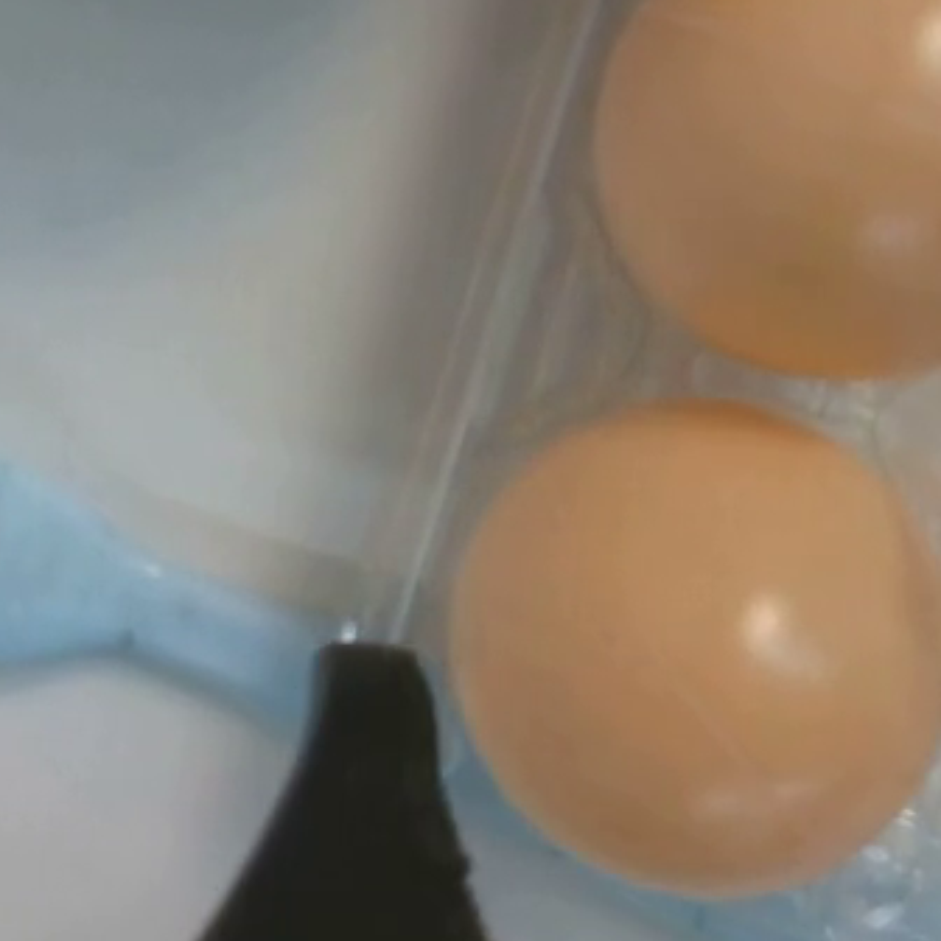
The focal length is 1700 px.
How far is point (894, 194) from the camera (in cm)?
13.3
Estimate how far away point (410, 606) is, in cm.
20.6
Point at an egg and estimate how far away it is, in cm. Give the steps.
Position in the image: (701, 623)
Edge pixels: (478, 535), (931, 762)
Span in the image = sqrt((931 - 478)^2 + (762 - 535)^2) = 507 px
Real span: about 4.4 cm
Distance from the camera = focal length * real span / span in the image = 1700 * 4.4 / 507 = 14.8 cm
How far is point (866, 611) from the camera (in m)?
0.146
